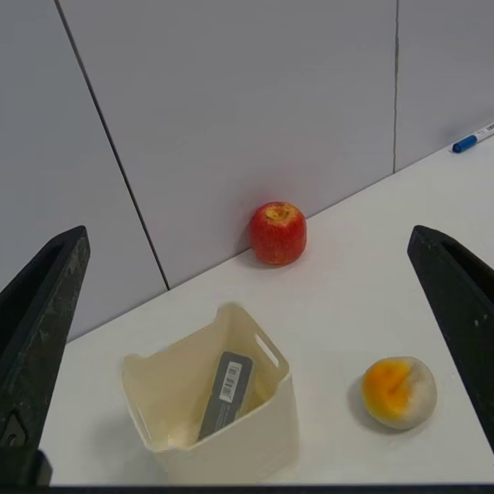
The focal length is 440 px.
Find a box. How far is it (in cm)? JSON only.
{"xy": [167, 378], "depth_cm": 39.4}
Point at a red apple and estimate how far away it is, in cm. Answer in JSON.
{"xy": [277, 225], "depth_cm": 55.9}
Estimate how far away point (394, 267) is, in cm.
54.9
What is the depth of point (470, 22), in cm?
61.9
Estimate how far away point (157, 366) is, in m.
0.382
